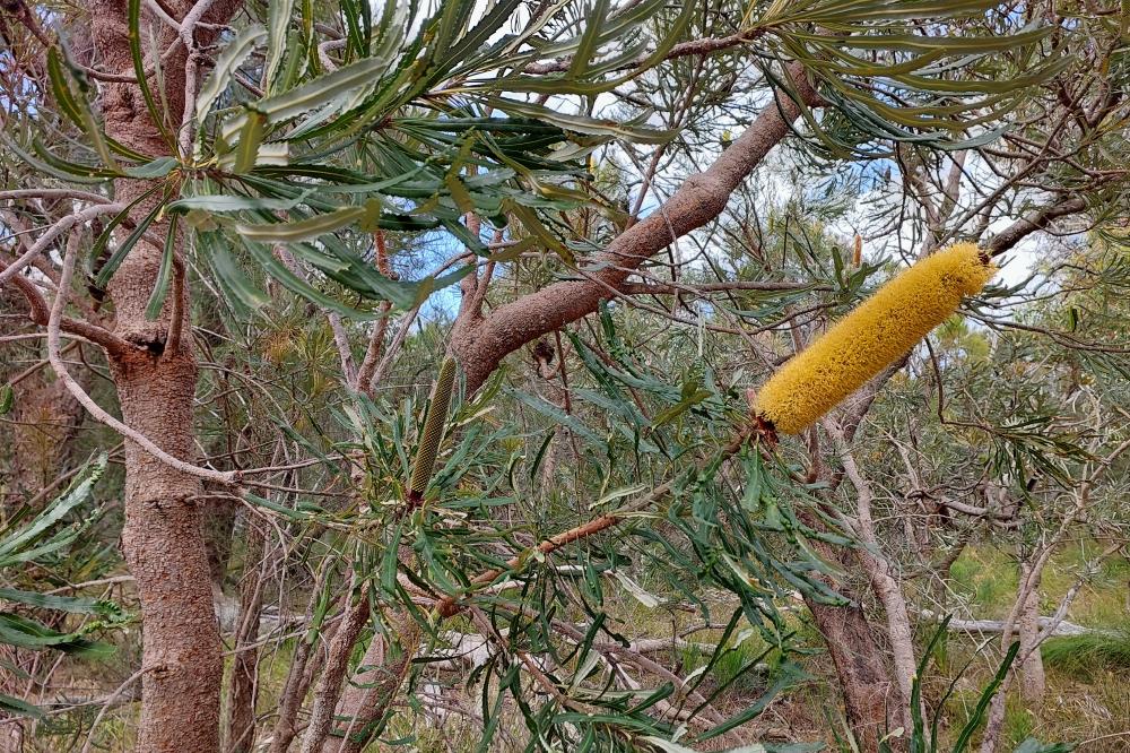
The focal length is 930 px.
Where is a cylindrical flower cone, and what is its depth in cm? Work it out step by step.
Position in the image: (871, 338)
Endpoints: (761, 420), (980, 252)
Size in pixels = √((980 − 761)² + (420 − 252)²) = 276 px
True size ≈ 22.0 cm
Distance from the camera = focal length × true size ÷ size in pixels = 930 × 22.0 ÷ 276 = 74.1 cm
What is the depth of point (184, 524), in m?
1.037
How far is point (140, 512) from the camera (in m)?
1.017
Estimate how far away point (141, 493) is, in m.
1.019
